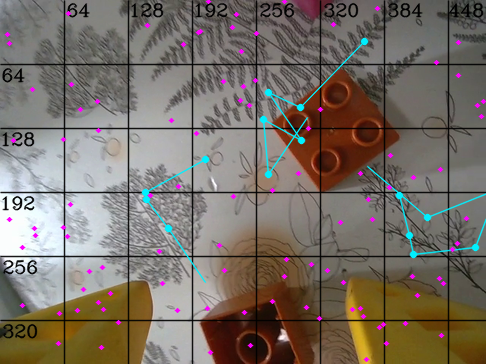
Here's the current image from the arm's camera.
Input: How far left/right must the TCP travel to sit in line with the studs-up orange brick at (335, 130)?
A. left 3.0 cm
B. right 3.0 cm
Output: B
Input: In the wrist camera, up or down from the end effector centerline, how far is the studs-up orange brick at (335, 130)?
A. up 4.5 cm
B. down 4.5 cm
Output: A
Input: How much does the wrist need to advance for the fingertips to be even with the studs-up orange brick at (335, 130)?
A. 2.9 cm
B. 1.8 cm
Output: A
